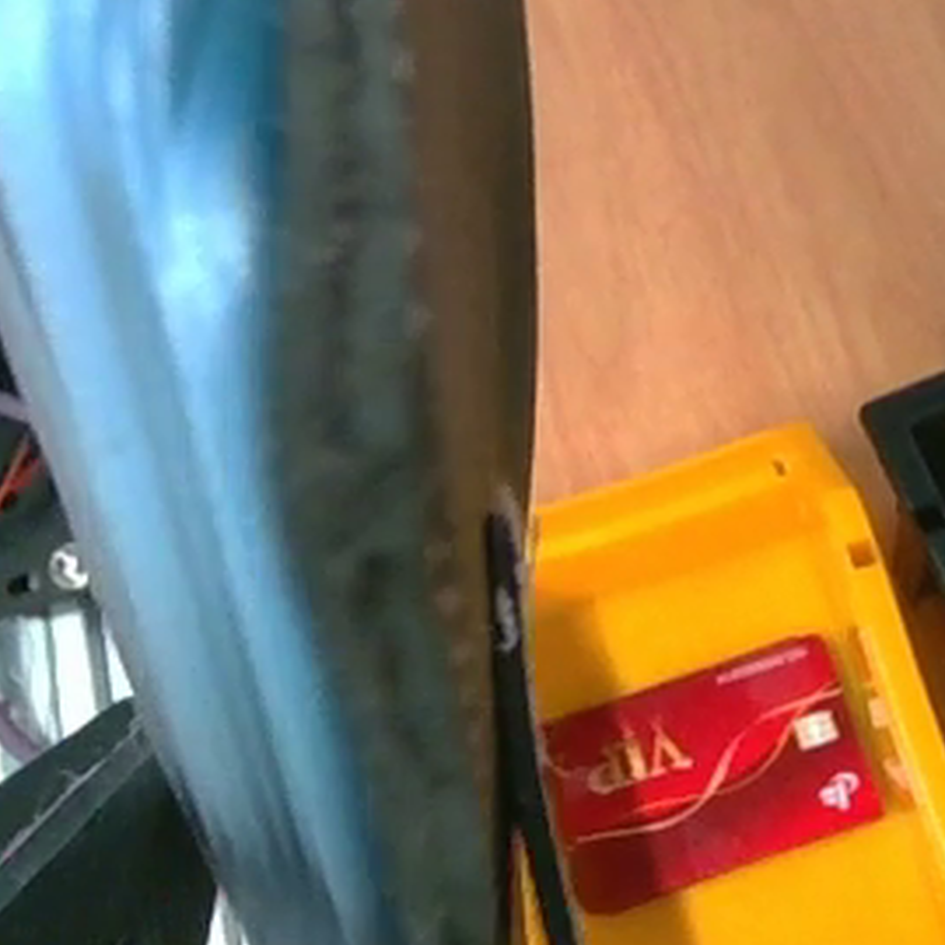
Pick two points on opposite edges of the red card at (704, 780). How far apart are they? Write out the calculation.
True size ≈ 5.3 cm
Edge pixels: (671, 684), (735, 865)
Apparent size = √((735 − 671)² + (865 − 684)²) = 192 px
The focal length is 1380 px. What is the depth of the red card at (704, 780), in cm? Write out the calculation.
Depth = focal length × true size / apparent size = 1380 × 5.3 / 192 = 38.1 cm
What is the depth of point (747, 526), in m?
0.409
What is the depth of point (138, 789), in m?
0.082
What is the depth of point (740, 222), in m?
0.480
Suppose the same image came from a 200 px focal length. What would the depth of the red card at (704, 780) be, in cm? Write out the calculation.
Depth = focal length × true size / apparent size = 200 × 5.3 / 192 = 5.5 cm
